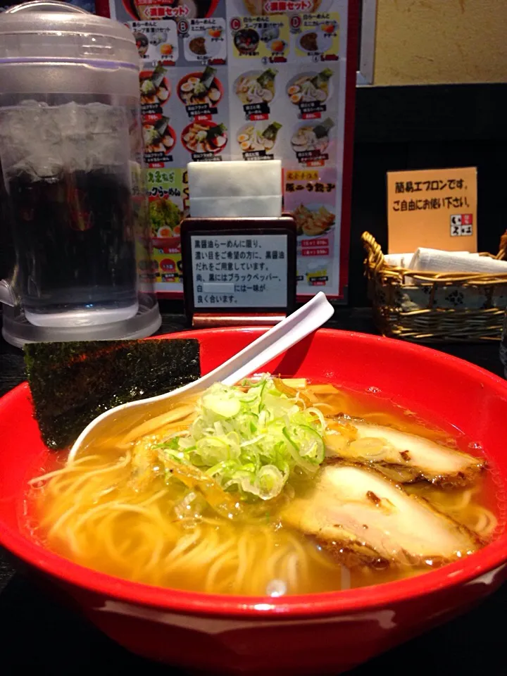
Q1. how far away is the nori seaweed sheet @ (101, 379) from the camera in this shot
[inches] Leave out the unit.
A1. 16

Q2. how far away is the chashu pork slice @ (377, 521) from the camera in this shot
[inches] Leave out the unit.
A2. 13

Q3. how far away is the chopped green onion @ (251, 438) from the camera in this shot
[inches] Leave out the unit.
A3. 14

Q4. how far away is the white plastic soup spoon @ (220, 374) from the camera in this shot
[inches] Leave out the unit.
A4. 17

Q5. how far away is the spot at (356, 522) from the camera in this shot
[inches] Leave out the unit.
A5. 13

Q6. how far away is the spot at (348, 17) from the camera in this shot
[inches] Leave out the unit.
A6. 21

